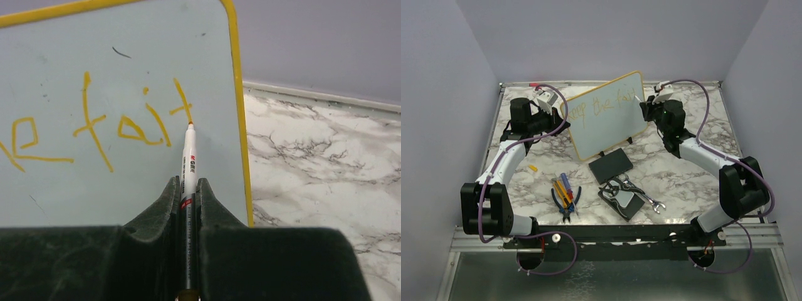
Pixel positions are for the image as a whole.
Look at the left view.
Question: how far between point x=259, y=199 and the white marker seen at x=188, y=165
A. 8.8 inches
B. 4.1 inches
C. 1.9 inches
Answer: A

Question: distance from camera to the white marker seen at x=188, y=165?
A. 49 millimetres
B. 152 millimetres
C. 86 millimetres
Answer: B

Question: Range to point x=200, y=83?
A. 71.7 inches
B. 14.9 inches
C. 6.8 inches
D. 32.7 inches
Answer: C

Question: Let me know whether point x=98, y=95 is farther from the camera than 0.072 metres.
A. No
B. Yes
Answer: B

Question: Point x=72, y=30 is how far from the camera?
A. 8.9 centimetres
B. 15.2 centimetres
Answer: B

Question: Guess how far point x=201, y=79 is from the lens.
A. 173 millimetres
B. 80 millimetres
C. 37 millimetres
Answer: A

